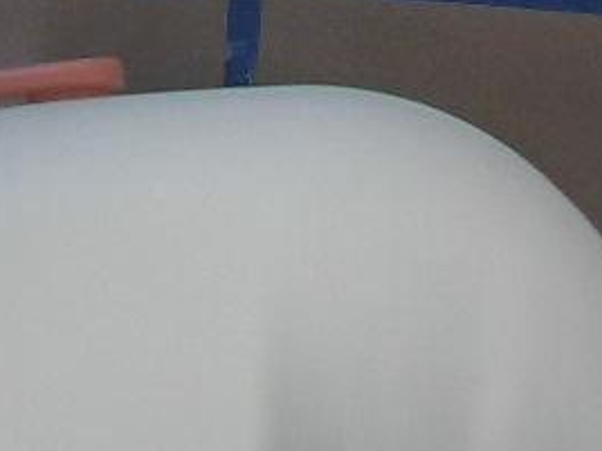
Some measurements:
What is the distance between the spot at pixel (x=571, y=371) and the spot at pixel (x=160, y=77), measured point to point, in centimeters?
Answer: roughly 20cm
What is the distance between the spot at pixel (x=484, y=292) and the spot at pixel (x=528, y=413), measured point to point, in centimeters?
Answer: roughly 2cm
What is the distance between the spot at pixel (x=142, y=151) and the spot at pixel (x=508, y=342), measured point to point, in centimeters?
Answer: roughly 6cm
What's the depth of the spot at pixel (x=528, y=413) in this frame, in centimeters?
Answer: roughly 14cm
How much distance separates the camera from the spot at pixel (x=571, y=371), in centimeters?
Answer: roughly 15cm
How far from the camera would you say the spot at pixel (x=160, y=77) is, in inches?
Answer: roughly 13in
